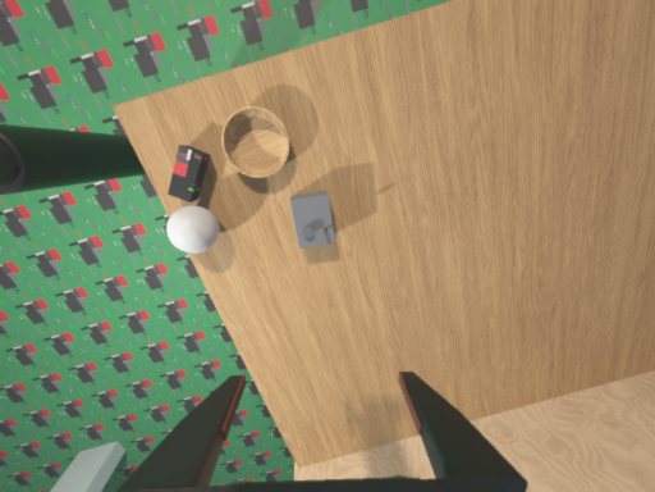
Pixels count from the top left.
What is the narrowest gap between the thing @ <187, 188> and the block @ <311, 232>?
126 millimeters
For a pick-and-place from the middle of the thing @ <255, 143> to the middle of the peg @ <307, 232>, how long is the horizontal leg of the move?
133 millimeters
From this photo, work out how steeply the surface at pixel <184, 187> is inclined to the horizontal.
0°
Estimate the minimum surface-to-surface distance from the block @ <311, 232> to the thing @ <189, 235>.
109 millimeters
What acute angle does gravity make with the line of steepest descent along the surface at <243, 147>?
89°
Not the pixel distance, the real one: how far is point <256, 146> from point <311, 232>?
145 millimeters
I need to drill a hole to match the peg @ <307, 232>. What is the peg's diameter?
16 millimeters
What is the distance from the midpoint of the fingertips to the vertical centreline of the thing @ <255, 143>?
122 millimeters
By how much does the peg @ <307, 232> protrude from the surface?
10 millimeters
